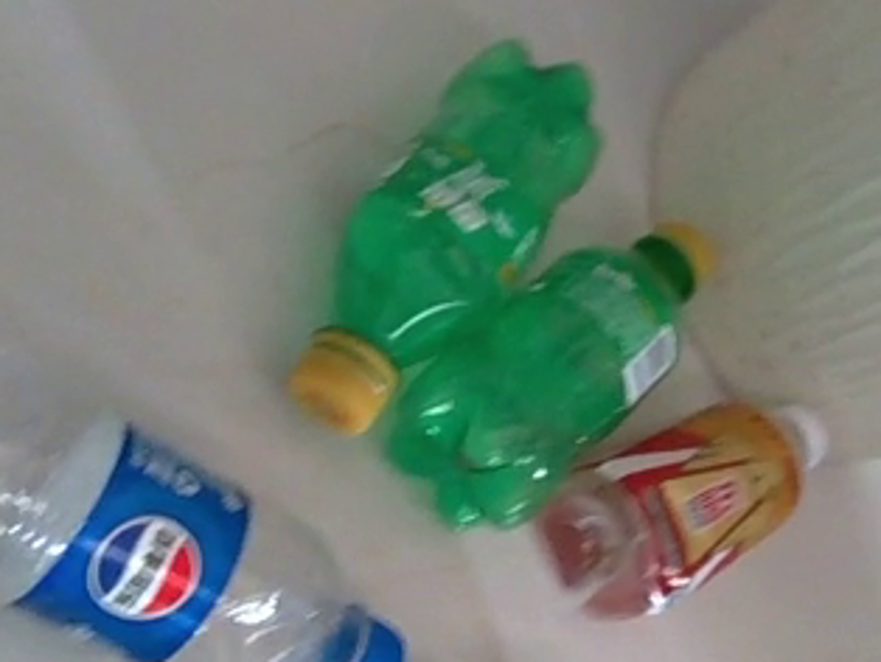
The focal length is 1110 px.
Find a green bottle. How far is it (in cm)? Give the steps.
Pixel: (500, 413)
Edges: (500, 309), (619, 420)
Size in the image = √((619 − 500)² + (420 − 309)²) = 163 px
True size ≈ 5.7 cm
Distance = focal length × true size ÷ size in the image = 1110 × 5.7 ÷ 163 = 38.8 cm
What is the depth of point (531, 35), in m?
0.472
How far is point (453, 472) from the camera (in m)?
0.364
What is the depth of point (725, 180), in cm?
45.6
